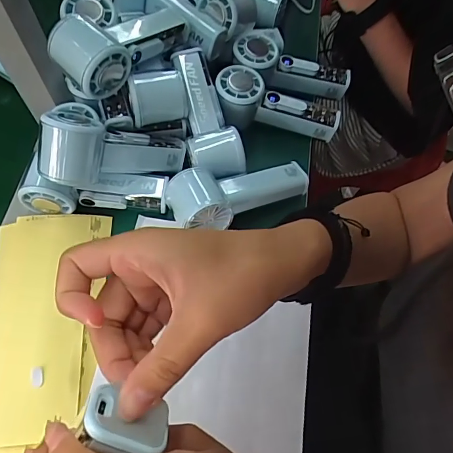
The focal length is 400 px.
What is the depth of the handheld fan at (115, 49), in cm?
42.5
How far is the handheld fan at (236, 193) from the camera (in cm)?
43.4
